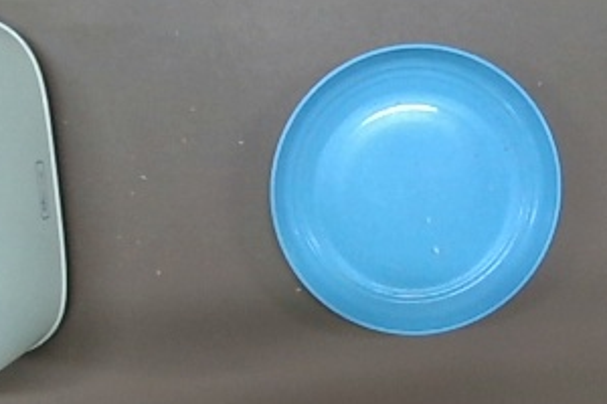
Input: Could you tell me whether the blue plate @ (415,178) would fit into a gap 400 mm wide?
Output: yes
